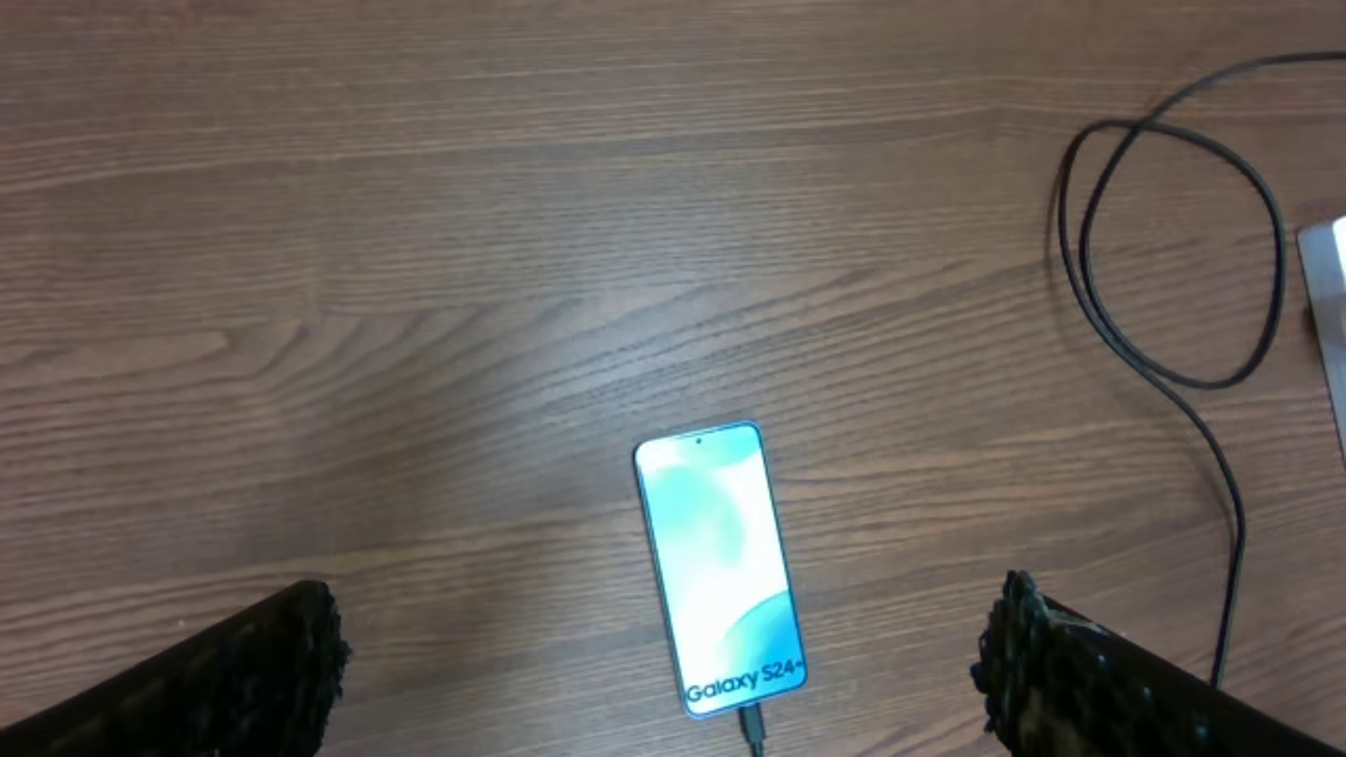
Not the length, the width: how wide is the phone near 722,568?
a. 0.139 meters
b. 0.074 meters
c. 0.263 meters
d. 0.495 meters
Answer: b
